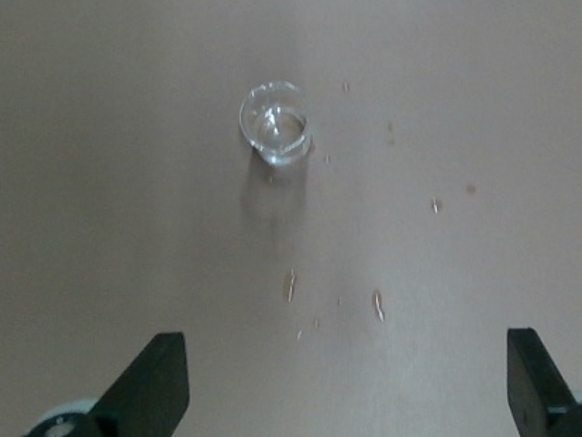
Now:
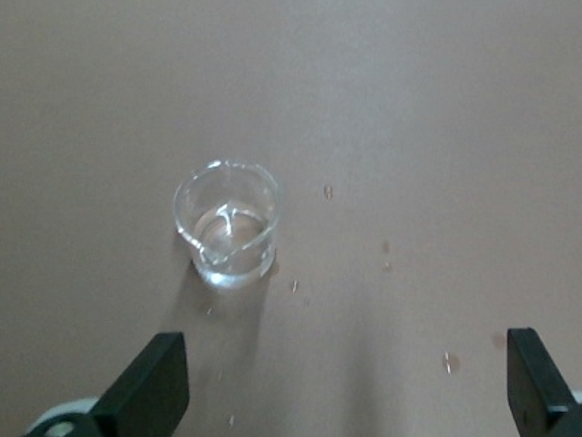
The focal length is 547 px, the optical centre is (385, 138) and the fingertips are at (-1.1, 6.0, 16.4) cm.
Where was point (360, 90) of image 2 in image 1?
out of view
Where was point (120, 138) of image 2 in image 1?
[185, 57]
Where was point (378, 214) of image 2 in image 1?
[384, 103]
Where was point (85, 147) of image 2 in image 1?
[160, 66]
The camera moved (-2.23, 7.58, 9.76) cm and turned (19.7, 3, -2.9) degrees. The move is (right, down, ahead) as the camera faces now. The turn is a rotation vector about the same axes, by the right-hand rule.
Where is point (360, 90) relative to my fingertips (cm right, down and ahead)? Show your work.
Match in image 1: out of view, so can't triangulate
Depth by eye ≈ 38.9 cm
Right of the camera = (x - centre x) · depth / focal length = (360 - 385) · 38.9 / 547 = -1.8 cm
Down from the camera = (y - centre y) · depth / focal length = (90 - 138) · 38.9 / 547 = -3.4 cm
From the fingertips = (right, down, depth) - fingertips = (-1.8, -3.4, 38.9) - (-1.1, 6.0, 16.4) = (-0.7, -9.4, 22.5) cm
Would the fingertips close on that exact spot? no
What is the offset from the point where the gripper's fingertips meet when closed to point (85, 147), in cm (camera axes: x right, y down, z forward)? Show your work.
Match in image 1: (160, 66)
Lens distortion: small
Without the rotation = (160, 66) rotated by (-19.7, -3, 2.9) degrees = (122, 244)
Disparity in y = 244 - 147 = 97 px
Pixels from centre = 244 - 138 = 106 px
Depth = (focal length · move down - pixels from centre · move ahead) / disparity = (547 · 7.58 - 106 · 9.76) / 97 = (4146.26 - 1034.56) / 97 = 3111.7 / 97 = 32.1 cm
Right of the camera = (x - centre x) · depth / focal length = (85 - 385) · 32.1 / 547 = -17.6 cm
Down from the camera = (y - centre y) · depth / focal length = (147 - 138) · 32.1 / 547 = 0.5 cm
From the fingertips = (right, down, depth) - fingertips = (-17.6, 0.5, 32.1) - (-1.1, 6.0, 16.4) = (-16.5, -5.5, 15.7) cm
Would the fingertips close on that exact spot? no
